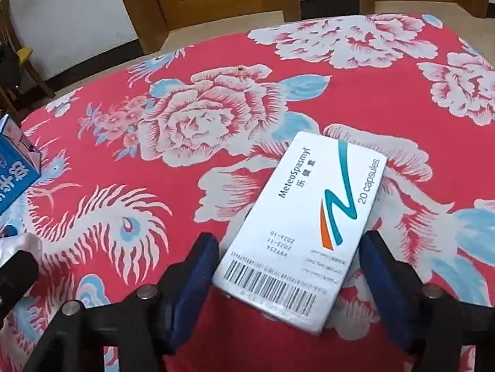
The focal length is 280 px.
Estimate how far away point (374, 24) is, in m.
0.259
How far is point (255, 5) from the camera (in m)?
1.565
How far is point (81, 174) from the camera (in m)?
0.182
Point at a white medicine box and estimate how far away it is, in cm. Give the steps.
Location: (310, 232)
Opposite edges: (255, 203), (357, 249)
Span in pixels = √((357 − 255)² + (249 − 203)²) = 112 px
True span ≈ 4.9 cm
Distance from the camera = focal length × true span ÷ span in pixels = 280 × 4.9 ÷ 112 = 12.2 cm
